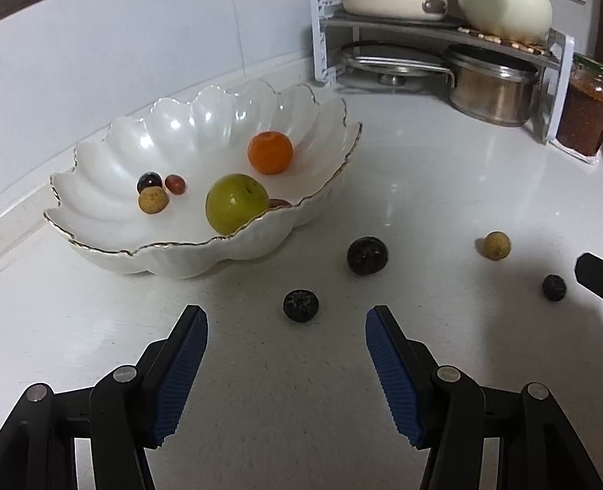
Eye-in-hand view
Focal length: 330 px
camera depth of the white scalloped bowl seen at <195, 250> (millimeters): 171
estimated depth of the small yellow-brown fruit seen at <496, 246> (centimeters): 22
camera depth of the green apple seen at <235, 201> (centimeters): 22
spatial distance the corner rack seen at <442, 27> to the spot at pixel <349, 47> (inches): 8
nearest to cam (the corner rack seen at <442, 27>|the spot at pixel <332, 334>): spot at pixel <332, 334>
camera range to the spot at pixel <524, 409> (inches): 2
